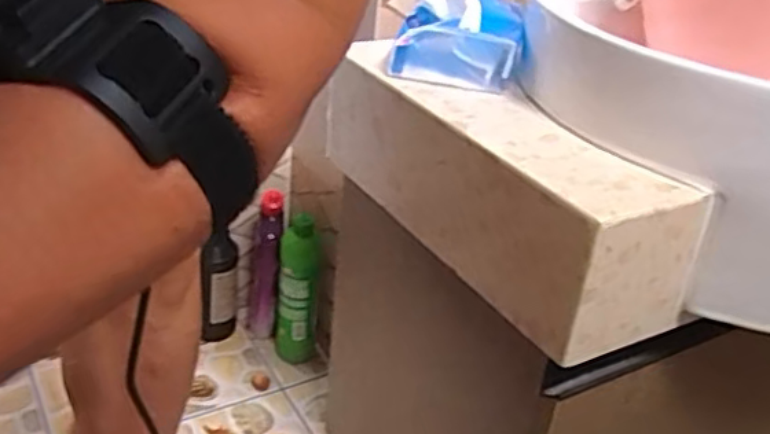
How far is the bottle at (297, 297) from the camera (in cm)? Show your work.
Edge pixels: (302, 212), (293, 364)
Physical size ≈ 21.6 cm
Size in the image = sqrt((302 - 293)^2 + (364 - 212)^2) = 152 px
Focal length ≈ 770 px
Distance from the camera = focal length * physical size / size in the image = 770 * 21.6 / 152 = 109.4 cm
